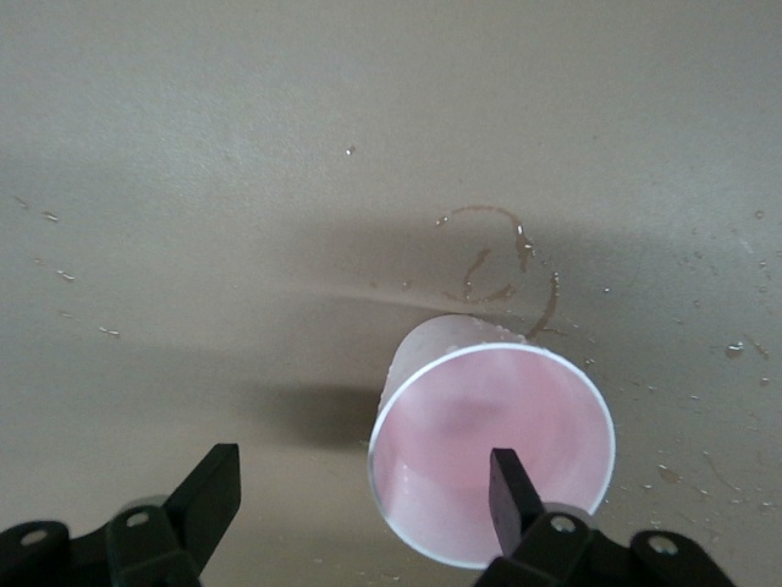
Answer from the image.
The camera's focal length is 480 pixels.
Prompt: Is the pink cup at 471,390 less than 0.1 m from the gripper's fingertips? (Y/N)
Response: Y

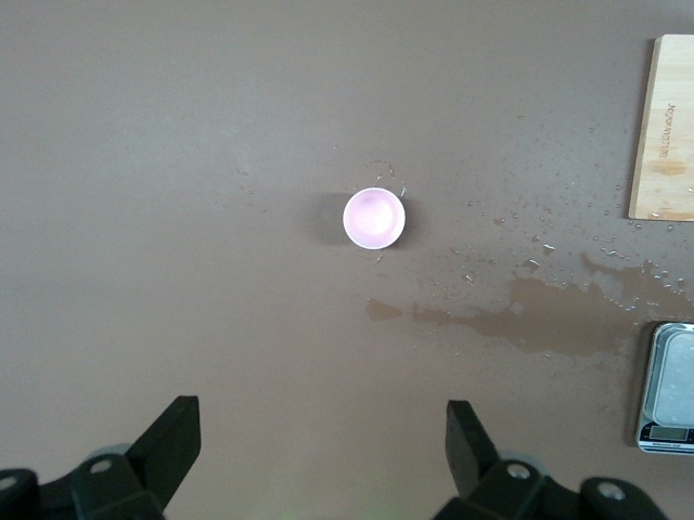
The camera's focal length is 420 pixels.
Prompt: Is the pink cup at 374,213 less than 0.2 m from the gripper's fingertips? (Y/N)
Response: N

